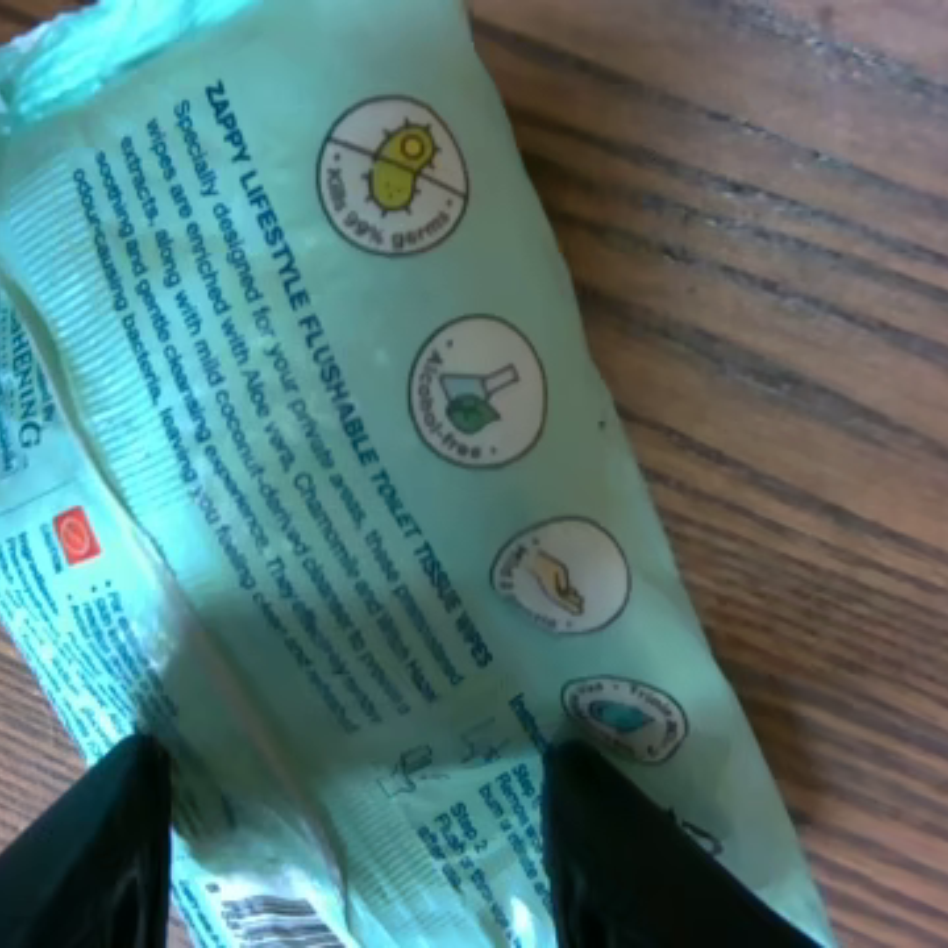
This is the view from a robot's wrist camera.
lateral correction for the green packet at (x=269, y=459) (cm; count left as positive) = 1
Wrist-cam up/down from the tool axis toward the green packet at (x=269, y=459) = up
